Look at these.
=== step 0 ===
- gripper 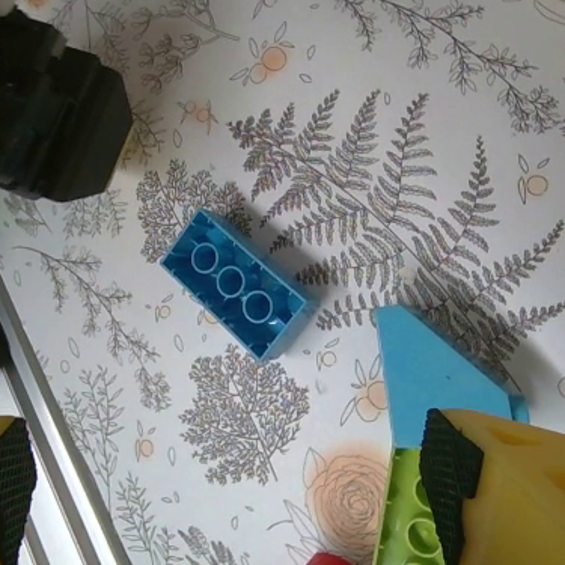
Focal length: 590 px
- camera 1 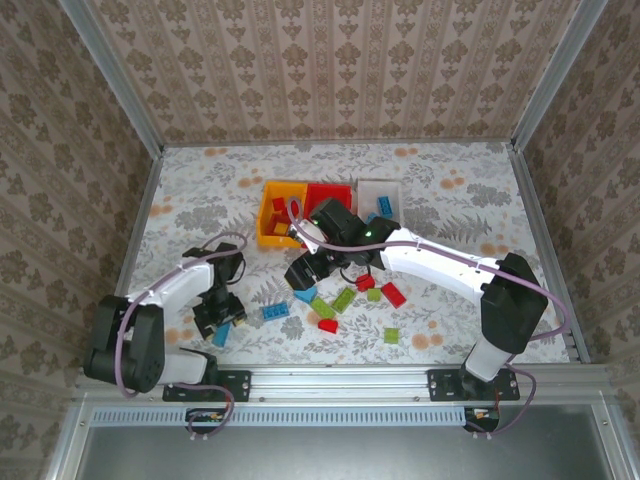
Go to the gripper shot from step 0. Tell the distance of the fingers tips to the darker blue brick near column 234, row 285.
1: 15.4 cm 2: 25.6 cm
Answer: 1: 15.4 cm
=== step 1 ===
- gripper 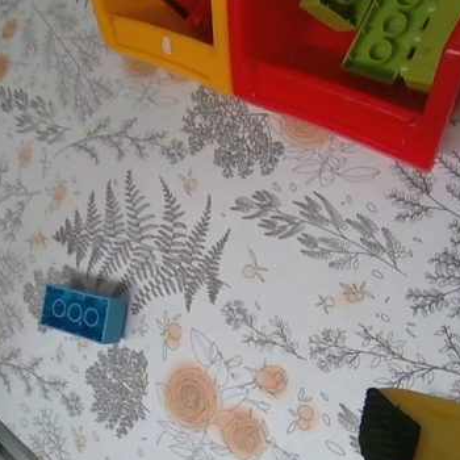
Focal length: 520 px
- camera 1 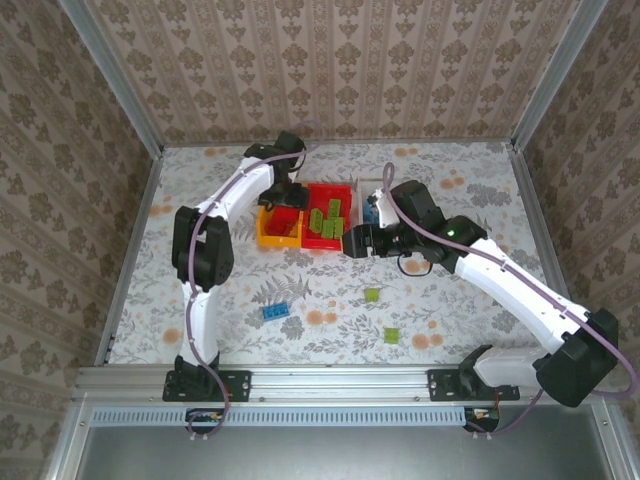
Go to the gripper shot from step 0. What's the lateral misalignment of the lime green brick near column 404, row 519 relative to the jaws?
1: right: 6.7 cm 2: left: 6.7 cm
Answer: 1: right: 6.7 cm
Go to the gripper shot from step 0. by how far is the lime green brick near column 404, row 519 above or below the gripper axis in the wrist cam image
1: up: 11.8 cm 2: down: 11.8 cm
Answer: 2: down: 11.8 cm
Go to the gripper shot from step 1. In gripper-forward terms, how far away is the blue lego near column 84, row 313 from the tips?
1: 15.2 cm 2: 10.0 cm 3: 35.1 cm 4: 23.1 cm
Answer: 4: 23.1 cm
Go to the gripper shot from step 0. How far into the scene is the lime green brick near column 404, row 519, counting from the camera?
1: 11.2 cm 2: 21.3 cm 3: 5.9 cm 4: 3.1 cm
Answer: 2: 21.3 cm
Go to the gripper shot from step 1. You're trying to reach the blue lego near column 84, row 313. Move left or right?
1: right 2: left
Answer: 2: left
